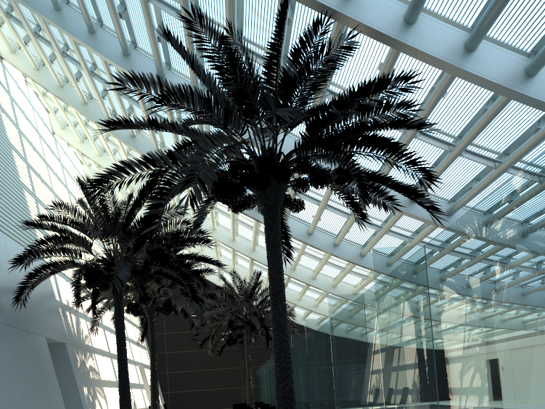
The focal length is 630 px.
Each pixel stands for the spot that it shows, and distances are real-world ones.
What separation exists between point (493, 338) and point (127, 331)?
28.8 m

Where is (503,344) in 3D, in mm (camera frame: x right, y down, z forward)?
(1592, 948, 4242)

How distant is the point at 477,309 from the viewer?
470cm

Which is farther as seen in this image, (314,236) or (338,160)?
(314,236)

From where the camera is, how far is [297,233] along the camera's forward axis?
2148cm

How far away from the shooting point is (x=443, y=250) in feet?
18.0

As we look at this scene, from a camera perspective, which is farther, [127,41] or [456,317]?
[127,41]

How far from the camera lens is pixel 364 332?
855 centimetres

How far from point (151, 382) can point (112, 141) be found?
994 cm

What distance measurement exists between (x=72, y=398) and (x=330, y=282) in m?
12.9

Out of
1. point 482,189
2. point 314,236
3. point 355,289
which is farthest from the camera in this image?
point 355,289

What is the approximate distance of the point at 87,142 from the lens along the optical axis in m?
28.4

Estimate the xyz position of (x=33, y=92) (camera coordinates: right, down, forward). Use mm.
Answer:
(-9500, -4294, 26927)

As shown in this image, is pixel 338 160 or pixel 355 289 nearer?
pixel 338 160

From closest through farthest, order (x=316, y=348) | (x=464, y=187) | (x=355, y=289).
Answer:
(x=316, y=348)
(x=464, y=187)
(x=355, y=289)

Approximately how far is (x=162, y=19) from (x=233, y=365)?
2739cm

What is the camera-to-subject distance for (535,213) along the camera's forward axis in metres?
3.85

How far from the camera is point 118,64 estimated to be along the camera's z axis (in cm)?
1611

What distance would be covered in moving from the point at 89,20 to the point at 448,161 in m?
8.80

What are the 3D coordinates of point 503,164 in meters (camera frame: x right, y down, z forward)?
(4.41, -0.73, 12.50)

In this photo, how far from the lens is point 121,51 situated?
16.2 meters

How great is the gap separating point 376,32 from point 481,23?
4.81ft

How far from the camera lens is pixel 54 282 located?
758 inches
